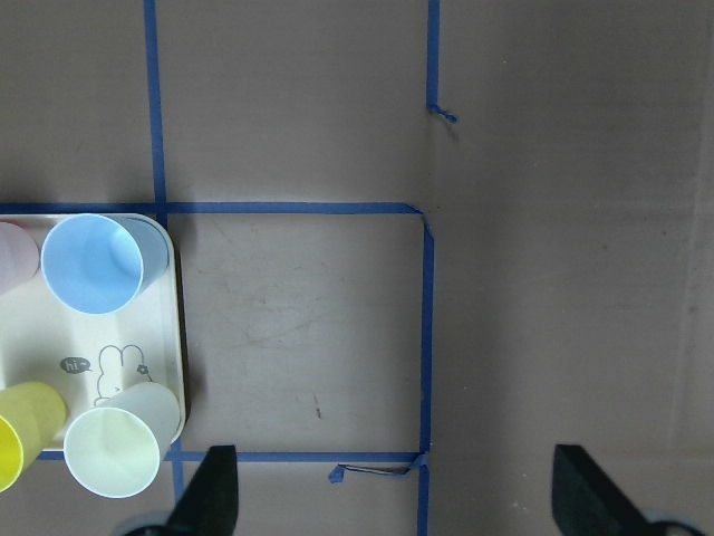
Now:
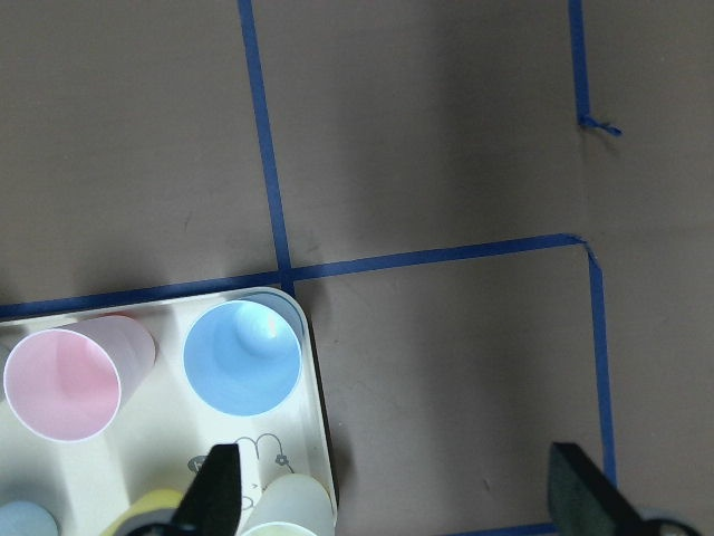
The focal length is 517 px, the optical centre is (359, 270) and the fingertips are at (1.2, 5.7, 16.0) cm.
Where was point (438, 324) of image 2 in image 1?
[291, 268]
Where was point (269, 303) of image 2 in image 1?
[134, 226]
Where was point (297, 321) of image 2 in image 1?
[163, 247]
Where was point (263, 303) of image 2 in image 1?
[123, 223]
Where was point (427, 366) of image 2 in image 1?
[278, 304]
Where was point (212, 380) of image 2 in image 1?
[72, 283]
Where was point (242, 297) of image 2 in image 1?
[110, 217]
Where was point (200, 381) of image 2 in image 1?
[58, 281]
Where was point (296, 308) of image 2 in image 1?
[164, 237]
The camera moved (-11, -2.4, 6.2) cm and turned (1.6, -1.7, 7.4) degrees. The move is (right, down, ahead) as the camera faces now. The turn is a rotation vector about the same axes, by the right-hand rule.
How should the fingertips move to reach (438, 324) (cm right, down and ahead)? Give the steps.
Match in image 1: (291, 268)
Lens distortion: small
With the camera's turn undone = (291, 268) rotated by (-1.6, 1.7, -7.4) degrees = (308, 290)
Shift in x = 308 − 438 = -130 px
Pixels from centre = 308 − 359 = -51 px
Depth = (focal length × move right − pixels from centre × move ahead) ÷ shift = (517 × (-11) − (-51) × 6.2) ÷ (-130) = (-5687 − (-316.2)) ÷ (-130) = -5370.8 ÷ (-130) = 41.3 cm
Right of the camera = (x − centre x) × depth ÷ focal length = (438 − 359) × 41.3 ÷ 517 = 6.3 cm
Down from the camera = (y − centre y) × depth ÷ focal length = (324 − 270) × 41.3 ÷ 517 = 4.3 cm
Offset = (right, down, depth) − fingertips = (6.3, 4.3, 41.3) − (1.2, 5.7, 16.0) = (5.1, -1.4, 25.3) cm
Between the fingers? no
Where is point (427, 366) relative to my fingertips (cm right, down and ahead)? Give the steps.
Match in image 1: (278, 304)
Lens distortion: small
With the camera's turn undone = (278, 304) rotated by (-1.6, 1.7, -7.4) degrees = (299, 327)
Shift in x = 299 − 427 = -128 px
Pixels from centre = 299 − 359 = -60 px
Depth = (focal length × move right − pixels from centre × move ahead) ÷ shift = (517 × (-11) − (-60) × 6.2) ÷ (-128) = (-5687 − (-372)) ÷ (-128) = -5315 ÷ (-128) = 41.5 cm
Right of the camera = (x − centre x) × depth ÷ focal length = (427 − 359) × 41.5 ÷ 517 = 5.5 cm
Down from the camera = (y − centre y) × depth ÷ focal length = (366 − 270) × 41.5 ÷ 517 = 7.7 cm
Offset = (right, down, depth) − fingertips = (5.5, 7.7, 41.5) − (1.2, 5.7, 16.0) = (4.3, 2.0, 25.5) cm
Between the fingers? no
